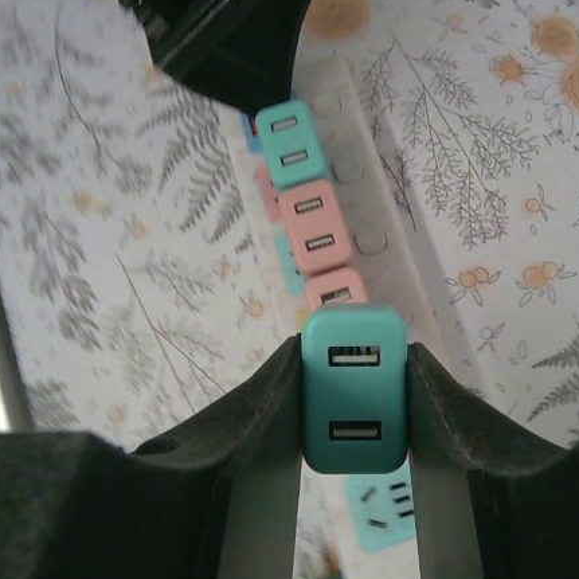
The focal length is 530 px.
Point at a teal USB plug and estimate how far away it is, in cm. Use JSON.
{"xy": [352, 343], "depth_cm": 12.6}
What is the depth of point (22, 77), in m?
0.348
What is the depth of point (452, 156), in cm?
31.5
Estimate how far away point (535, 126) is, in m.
0.316
